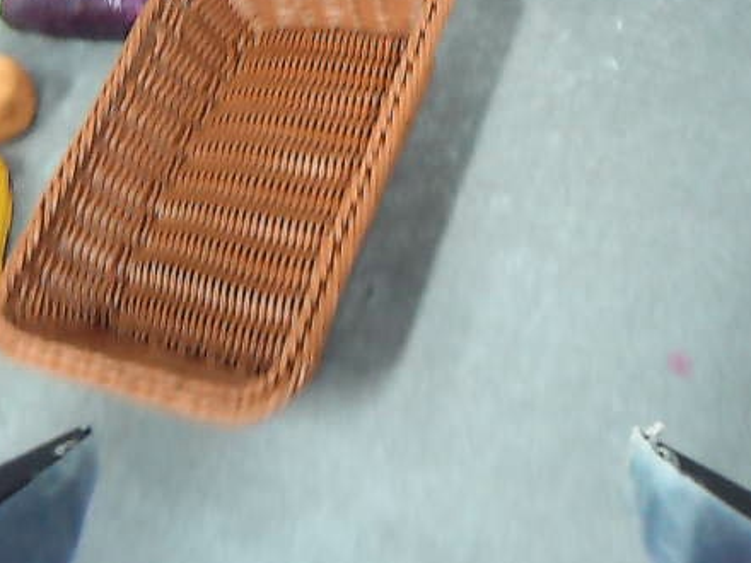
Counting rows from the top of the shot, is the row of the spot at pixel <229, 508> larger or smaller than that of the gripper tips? larger
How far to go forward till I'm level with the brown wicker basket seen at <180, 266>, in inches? 12.3 in
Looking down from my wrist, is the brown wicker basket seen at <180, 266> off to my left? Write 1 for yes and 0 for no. 1
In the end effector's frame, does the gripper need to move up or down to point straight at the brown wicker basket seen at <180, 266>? down
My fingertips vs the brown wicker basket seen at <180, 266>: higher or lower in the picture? lower
